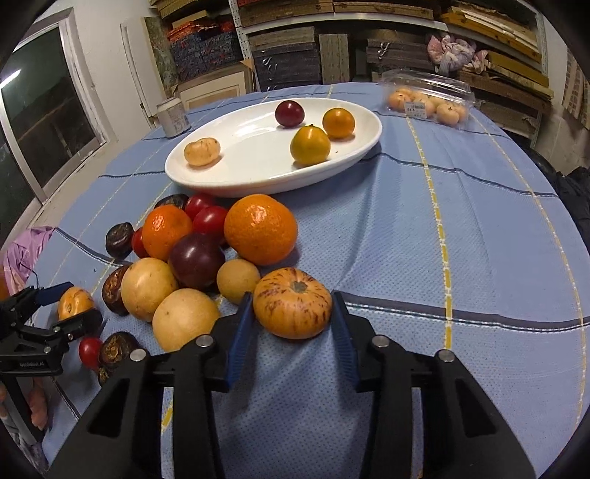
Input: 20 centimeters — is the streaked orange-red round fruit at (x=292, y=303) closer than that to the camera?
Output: yes
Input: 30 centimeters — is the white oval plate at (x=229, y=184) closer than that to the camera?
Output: yes
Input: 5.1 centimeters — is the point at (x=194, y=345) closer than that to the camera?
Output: no
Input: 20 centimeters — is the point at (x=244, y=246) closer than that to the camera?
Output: yes
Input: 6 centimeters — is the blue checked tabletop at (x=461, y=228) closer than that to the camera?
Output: no
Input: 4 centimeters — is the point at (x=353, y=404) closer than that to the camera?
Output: no
